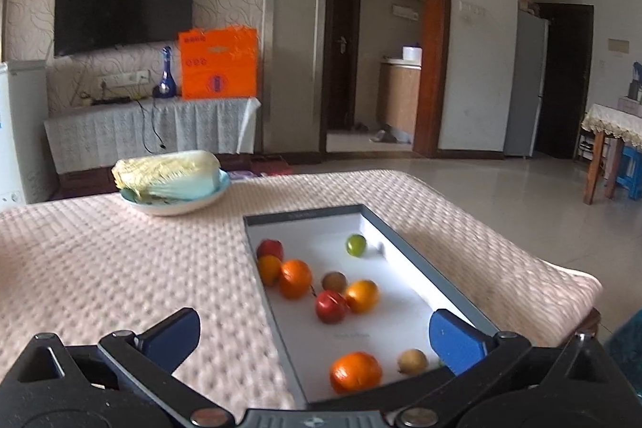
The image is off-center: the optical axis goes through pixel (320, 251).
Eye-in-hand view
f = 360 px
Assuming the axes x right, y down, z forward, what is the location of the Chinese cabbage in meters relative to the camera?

(-0.241, -0.083, 0.550)

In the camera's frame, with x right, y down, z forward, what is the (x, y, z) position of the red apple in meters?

(0.014, 0.071, 0.320)

